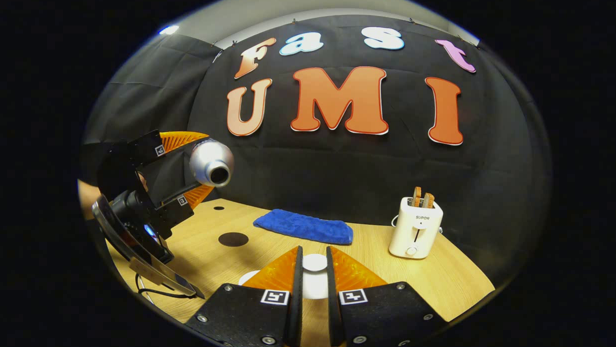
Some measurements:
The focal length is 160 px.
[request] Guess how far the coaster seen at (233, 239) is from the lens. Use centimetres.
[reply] 42.4
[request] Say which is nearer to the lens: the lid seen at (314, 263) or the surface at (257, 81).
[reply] lid seen at (314, 263)
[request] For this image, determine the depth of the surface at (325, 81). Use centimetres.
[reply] 54.3
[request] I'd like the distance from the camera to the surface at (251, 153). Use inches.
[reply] 28.1
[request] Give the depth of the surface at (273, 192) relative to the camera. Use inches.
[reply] 27.2
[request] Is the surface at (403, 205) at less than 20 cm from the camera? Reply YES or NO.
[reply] NO.
